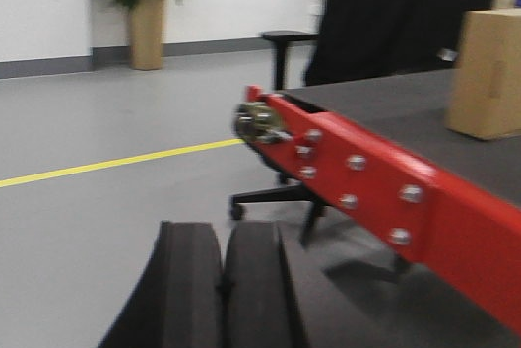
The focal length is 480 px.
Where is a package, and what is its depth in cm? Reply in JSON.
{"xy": [498, 72], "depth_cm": 69.9}
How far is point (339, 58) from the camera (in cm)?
172.3
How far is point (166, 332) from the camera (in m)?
0.082
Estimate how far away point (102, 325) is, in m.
1.322
